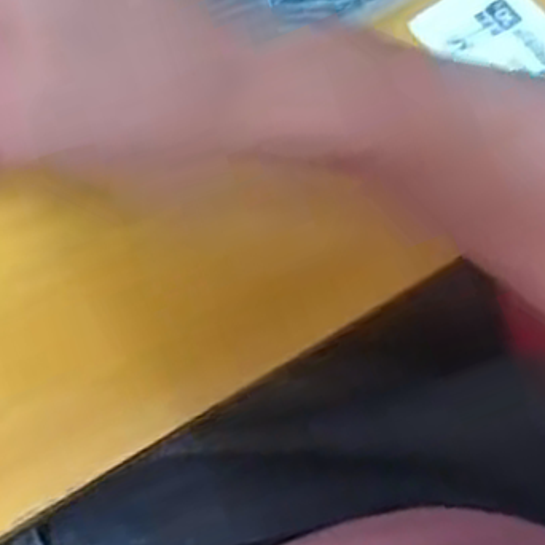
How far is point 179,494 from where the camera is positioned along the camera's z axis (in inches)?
15.67

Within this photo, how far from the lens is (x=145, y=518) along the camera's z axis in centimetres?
39.2

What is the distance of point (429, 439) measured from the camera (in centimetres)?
42.2

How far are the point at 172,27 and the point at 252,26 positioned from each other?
126mm

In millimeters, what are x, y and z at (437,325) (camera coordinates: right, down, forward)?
(57, 18, 418)

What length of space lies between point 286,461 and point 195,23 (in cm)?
18.0

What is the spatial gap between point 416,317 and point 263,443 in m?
0.069

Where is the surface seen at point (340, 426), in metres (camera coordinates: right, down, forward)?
(0.023, 0.053, 0.417)

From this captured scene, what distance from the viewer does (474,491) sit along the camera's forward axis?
42.1 centimetres

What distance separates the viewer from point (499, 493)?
42.1cm

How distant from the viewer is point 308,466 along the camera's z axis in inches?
16.34

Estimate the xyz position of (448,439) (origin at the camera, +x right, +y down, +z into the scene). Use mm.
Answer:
(61, 57, 421)

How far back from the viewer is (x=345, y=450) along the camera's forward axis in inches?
16.42

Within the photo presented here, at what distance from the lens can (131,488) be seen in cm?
39.0

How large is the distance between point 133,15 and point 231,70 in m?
0.029

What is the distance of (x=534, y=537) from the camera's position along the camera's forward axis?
407 mm
